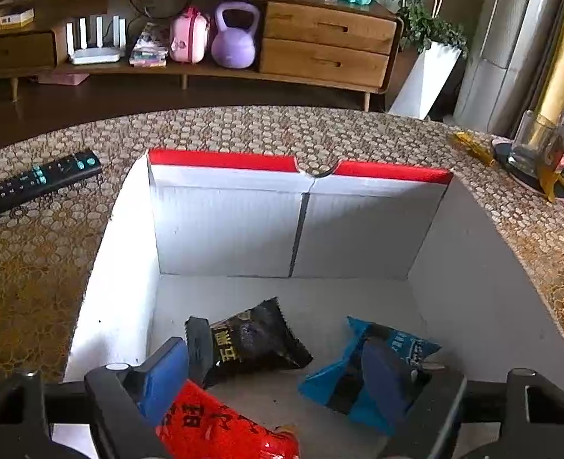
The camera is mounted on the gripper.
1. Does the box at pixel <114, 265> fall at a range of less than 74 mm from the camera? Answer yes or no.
no
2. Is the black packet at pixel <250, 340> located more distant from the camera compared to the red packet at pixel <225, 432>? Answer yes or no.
yes
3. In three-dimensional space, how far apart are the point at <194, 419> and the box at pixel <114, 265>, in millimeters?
80 mm
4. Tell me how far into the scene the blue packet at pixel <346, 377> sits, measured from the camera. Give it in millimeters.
225 mm
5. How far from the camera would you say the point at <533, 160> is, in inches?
20.4 in
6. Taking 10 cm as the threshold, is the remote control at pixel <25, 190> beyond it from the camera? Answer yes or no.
yes
